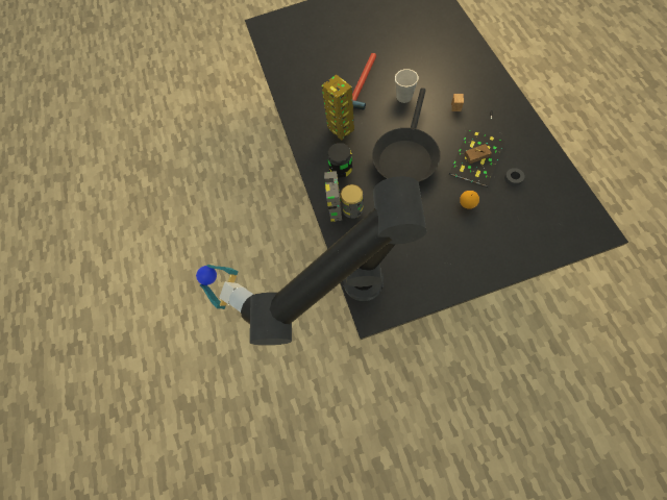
**Question:** Any idea how far the jar at (340, 159) is from the book at (480, 167)?
[A] 0.1 metres [B] 1.0 metres [C] 0.5 metres [D] 0.3 metres
**Answer:** [C] 0.5 metres

**Question:** Please report the distance between the lens and the book at (480, 167).
[A] 2.3 metres [B] 0.5 metres [C] 0.8 metres [D] 1.4 metres
**Answer:** [D] 1.4 metres

**Question:** how far away is the hammer at (362, 82) from the camera in this shot
[A] 0.8 metres [B] 1.5 metres [C] 0.4 metres [D] 0.2 metres
**Answer:** [B] 1.5 metres

**Question:** At what distance from the camera does the can at (351, 201) appear?
[A] 0.6 metres [B] 1.2 metres
**Answer:** [B] 1.2 metres

**Question:** Determine whether pixel (300, 409) or pixel (462, 157) is closer to the camera.
[A] pixel (462, 157) [B] pixel (300, 409)
**Answer:** [A] pixel (462, 157)

